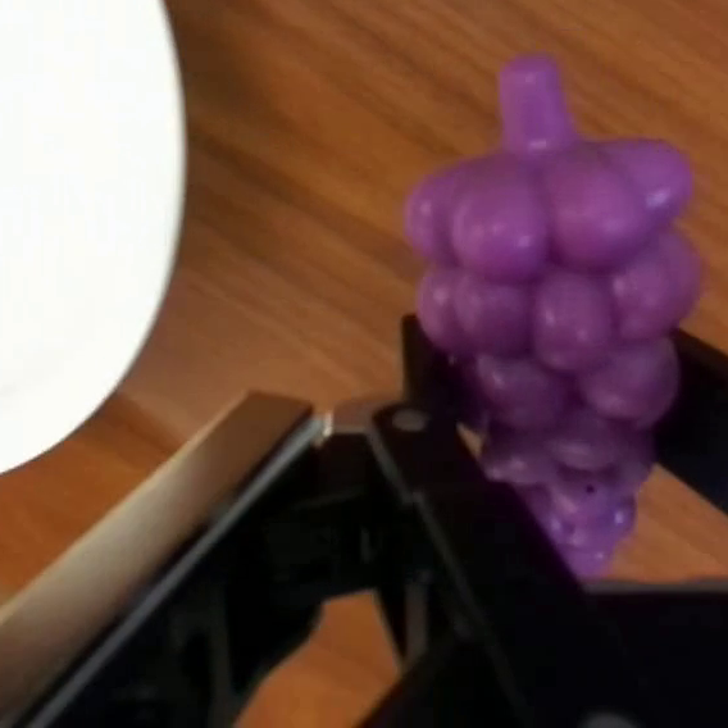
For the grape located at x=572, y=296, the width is 1.2 centimeters.
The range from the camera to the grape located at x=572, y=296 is 14.8 centimeters.
